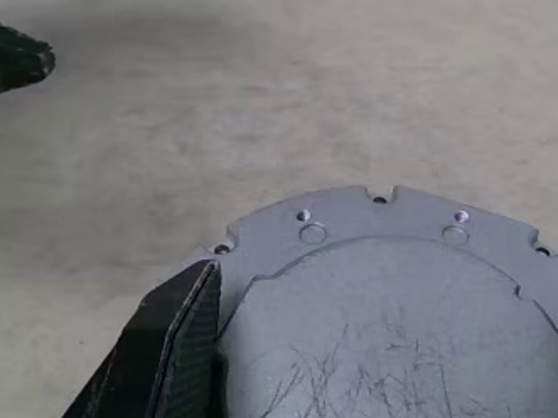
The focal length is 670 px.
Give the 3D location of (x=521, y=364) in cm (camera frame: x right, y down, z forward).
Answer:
(3.5, 2.3, 9.5)

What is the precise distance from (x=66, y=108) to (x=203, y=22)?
5.3cm

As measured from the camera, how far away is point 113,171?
16.1cm

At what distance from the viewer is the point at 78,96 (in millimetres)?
180

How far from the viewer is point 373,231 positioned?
0.115 meters

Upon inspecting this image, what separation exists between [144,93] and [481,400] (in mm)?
124

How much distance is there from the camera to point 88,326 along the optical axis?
0.133m

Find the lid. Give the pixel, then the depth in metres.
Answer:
(390, 400), 0.093 metres

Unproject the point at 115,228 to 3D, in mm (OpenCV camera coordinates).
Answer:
(-36, 4, 149)

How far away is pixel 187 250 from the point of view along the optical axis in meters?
0.146

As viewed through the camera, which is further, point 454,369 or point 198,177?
point 198,177

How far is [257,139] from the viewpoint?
16.8 centimetres

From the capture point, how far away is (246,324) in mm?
102

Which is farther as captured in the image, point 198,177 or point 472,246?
point 198,177

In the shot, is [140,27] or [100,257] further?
[140,27]

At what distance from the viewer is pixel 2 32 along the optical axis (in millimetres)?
104

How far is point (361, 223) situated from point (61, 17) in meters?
0.138

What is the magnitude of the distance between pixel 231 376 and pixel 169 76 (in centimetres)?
11.1
